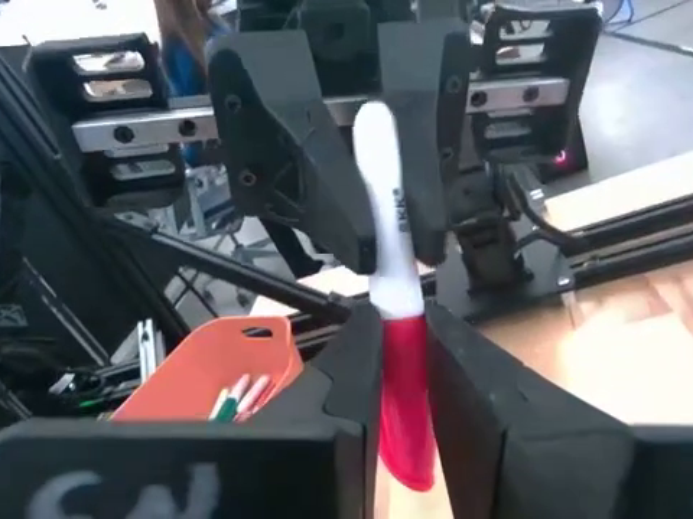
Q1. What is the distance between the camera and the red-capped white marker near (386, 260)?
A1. 113 mm

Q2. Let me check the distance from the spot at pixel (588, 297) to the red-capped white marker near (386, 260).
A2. 413 mm

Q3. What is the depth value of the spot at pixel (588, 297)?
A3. 455 mm

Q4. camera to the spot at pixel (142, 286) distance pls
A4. 516 mm

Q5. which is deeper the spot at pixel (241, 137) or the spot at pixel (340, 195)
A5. the spot at pixel (241, 137)

